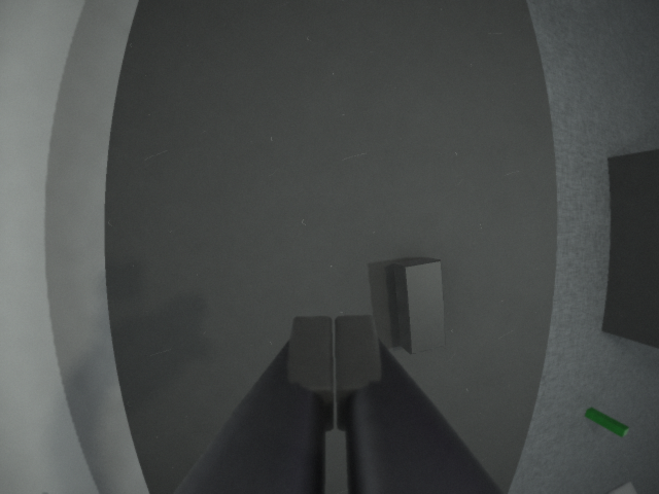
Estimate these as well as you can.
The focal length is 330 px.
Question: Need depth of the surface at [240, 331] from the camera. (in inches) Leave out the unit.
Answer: 11.7

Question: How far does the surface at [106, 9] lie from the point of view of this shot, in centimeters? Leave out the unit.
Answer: 43.9

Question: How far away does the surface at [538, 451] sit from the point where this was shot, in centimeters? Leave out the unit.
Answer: 117.8

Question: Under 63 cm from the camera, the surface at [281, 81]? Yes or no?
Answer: yes

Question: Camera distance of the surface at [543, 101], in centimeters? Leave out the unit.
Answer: 34.4

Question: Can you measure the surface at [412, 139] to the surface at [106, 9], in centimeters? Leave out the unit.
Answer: 66.1

